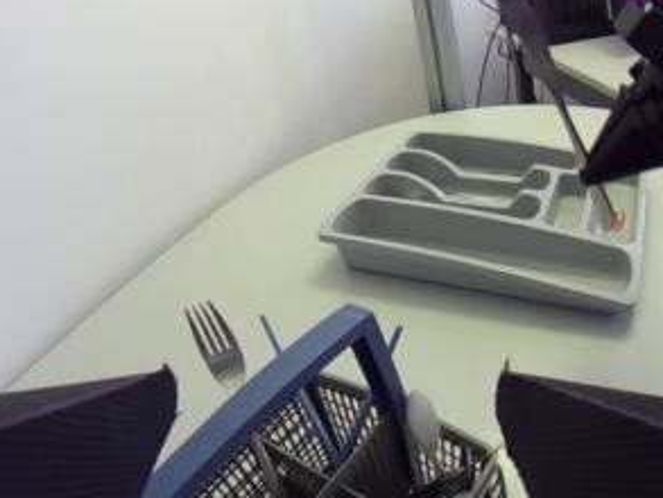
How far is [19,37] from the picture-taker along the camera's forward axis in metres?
0.53

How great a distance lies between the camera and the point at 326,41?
1.00 m

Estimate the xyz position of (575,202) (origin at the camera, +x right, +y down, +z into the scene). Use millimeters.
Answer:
(311, -59, 601)

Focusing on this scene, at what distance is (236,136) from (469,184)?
41.0cm

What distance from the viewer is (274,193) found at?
0.83m

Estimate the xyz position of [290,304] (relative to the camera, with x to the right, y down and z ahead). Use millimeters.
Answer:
(-47, 65, 594)

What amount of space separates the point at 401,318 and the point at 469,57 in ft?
3.57

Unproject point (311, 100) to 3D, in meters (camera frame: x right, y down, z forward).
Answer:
(-0.041, -0.297, 1.000)

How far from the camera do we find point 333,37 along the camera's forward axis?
101.2cm

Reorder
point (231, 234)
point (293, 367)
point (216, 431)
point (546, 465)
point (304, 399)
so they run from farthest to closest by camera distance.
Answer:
point (231, 234), point (304, 399), point (293, 367), point (216, 431), point (546, 465)

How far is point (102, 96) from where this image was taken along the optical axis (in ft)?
2.13

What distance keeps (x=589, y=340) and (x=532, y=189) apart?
0.844 feet

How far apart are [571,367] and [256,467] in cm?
29.0

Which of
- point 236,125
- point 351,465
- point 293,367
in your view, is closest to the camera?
point 293,367

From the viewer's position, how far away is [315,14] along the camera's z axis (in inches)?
37.59

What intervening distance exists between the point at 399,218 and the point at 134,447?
1.832 ft

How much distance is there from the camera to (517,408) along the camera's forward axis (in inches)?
3.65

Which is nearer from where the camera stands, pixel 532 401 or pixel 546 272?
pixel 532 401

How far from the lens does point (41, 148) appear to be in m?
0.59

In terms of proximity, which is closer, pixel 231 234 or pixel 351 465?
pixel 351 465

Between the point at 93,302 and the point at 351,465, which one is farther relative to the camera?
the point at 93,302

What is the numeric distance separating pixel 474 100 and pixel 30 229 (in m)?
1.19

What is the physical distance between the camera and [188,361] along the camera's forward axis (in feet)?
1.82
